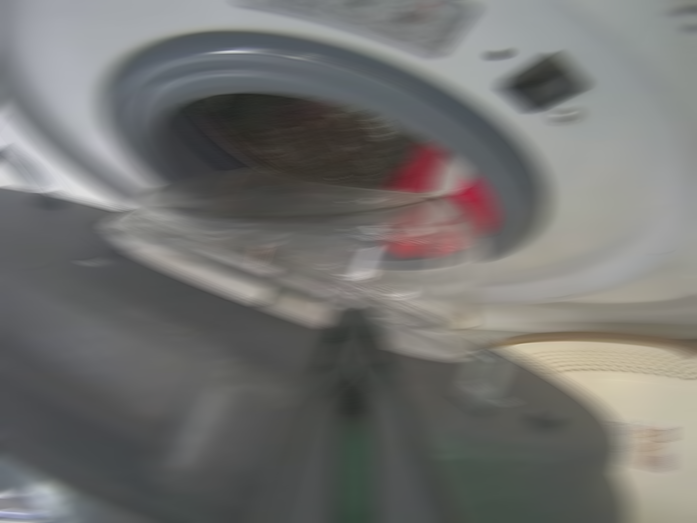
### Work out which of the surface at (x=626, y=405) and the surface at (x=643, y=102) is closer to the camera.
the surface at (x=643, y=102)

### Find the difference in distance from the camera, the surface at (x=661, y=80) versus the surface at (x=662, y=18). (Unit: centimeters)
roughly 2.1 centimeters

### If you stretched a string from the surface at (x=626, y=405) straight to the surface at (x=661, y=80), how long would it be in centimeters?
roughly 46.1 centimeters

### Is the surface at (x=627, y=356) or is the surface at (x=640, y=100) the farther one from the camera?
the surface at (x=627, y=356)

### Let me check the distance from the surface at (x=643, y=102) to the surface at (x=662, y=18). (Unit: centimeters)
roughly 3.9 centimeters

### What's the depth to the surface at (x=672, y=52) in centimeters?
roughly 13.0 centimeters

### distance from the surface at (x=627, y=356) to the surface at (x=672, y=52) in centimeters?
roughly 40.4 centimeters

